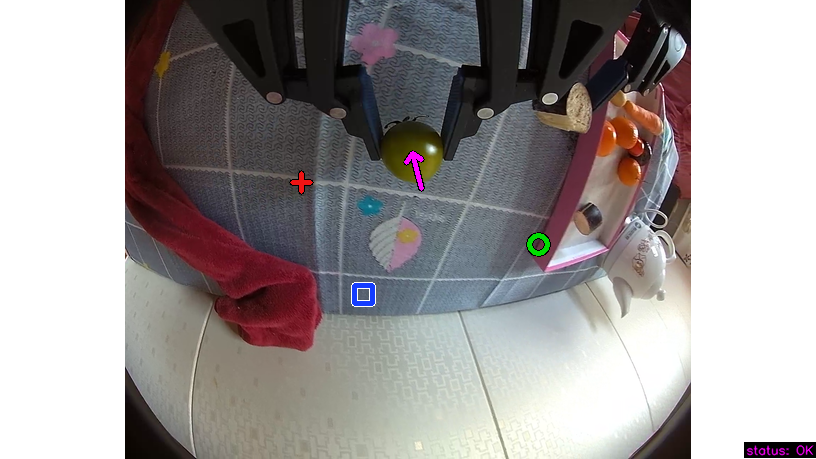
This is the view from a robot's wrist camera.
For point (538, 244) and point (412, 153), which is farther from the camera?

point (538, 244)

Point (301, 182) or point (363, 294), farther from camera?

point (363, 294)

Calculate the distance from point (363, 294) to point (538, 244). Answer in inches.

8.9 inches

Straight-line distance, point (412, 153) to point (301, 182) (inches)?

3.9 inches

